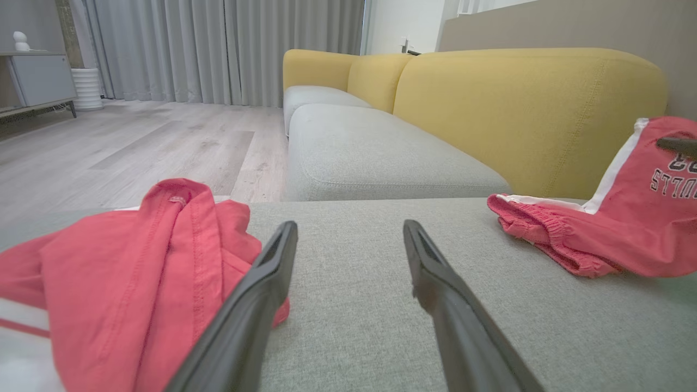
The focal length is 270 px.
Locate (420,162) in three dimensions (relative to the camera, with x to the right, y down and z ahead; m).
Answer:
(0.178, -0.114, 0.662)

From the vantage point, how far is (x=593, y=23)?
31.87 inches

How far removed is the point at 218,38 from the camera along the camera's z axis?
2867 mm

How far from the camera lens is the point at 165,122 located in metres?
2.159

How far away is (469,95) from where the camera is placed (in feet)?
3.070

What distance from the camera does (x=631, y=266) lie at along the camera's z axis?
25.8 cm

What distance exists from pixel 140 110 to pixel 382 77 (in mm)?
2308

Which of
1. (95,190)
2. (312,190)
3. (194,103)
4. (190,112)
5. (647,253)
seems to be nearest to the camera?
(647,253)

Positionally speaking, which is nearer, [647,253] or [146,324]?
[146,324]

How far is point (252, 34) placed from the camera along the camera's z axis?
292.6 cm

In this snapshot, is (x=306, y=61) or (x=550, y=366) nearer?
(x=550, y=366)

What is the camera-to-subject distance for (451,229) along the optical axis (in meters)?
0.334

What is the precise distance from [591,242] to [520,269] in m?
0.084

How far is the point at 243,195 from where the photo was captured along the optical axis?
1163mm

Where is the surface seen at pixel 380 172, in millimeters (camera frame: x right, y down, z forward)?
(71, -82, 602)

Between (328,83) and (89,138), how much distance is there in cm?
189.0

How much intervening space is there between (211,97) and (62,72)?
1384 millimetres

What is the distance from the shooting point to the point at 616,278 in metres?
0.277

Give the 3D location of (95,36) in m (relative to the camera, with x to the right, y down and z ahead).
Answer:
(-2.628, -1.780, 2.579)

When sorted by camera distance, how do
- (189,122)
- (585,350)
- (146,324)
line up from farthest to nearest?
(189,122) > (585,350) > (146,324)

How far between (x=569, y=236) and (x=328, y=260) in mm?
265

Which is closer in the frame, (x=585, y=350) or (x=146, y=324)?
(x=146, y=324)

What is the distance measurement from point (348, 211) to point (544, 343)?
9.46 inches
